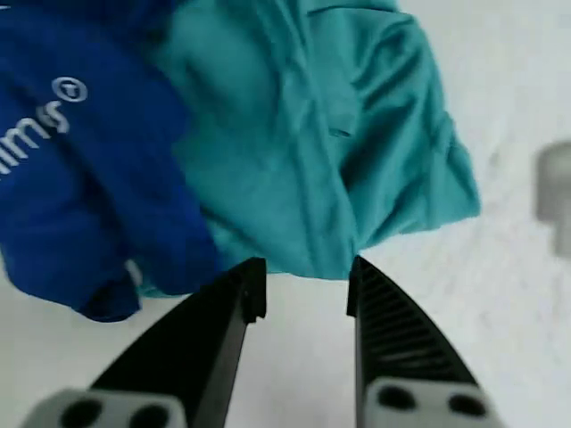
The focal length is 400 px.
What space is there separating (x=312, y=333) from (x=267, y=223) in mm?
68

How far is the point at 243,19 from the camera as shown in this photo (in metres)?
0.200

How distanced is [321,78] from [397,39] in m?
0.041

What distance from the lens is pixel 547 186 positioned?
0.211 metres

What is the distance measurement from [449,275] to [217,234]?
12.7 centimetres

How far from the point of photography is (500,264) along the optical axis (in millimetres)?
217

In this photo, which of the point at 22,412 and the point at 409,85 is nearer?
the point at 409,85

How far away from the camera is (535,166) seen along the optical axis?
0.689ft

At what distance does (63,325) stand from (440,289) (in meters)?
0.223

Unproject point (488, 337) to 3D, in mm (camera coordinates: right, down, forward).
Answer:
(114, 69, 218)

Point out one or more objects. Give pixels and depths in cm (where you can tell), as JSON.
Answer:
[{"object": "blue shirt", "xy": [80, 160]}, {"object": "crumpled teal shirt", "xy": [338, 133], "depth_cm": 20.8}]

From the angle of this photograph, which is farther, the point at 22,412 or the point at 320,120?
the point at 22,412

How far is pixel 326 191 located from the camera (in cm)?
20.2

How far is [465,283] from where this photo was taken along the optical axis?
0.218 metres

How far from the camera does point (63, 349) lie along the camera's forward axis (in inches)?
9.98

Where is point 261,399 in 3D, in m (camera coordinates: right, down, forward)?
(-0.008, 0.108, 0.231)

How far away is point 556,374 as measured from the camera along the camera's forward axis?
218 mm

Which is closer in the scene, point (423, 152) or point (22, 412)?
point (423, 152)
